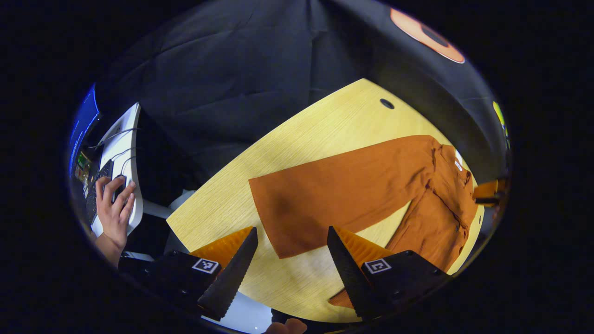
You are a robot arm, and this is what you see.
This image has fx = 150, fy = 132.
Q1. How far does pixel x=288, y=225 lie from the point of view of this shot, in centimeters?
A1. 17.7 cm

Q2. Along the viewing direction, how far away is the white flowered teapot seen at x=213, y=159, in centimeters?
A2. I don't see any white flowered teapot in this image.

